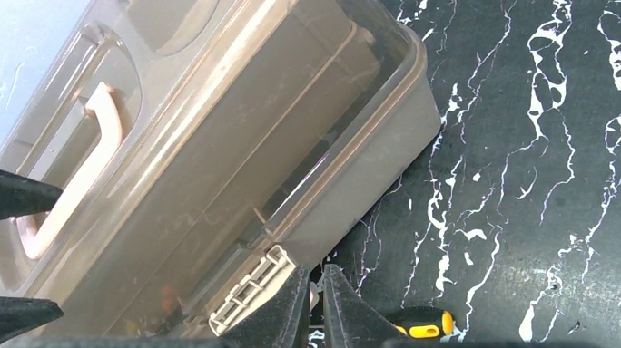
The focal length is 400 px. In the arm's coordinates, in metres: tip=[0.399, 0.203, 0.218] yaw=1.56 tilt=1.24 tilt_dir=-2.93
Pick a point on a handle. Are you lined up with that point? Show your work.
Handle: pixel (37, 237)
Where the gripper would land, going straight down: (451, 308)
Error right in the image ≈ -0.202 m
Error up in the image ≈ 0.040 m
Image right, in the arm's axes = (cos(yaw), sin(yaw)) = (cos(1.56), sin(1.56)) = (0.011, 1.000)
Image up, in the arm's axes = (-sin(yaw), cos(yaw)) = (-1.000, 0.011)
Move = error right * image right + error up * image up = -0.202 * (0.011, 1.000) + 0.040 * (-1.000, 0.011) = (-0.042, -0.202) m
New position = tip + move = (0.399, 0.203) + (-0.042, -0.202) = (0.357, 0.001) m
Distance to move = sqrt((-0.042)^2 + (-0.202)^2) = 0.206 m
Lined up (within 0.02 m)? 0.206 >= 0.02, so no
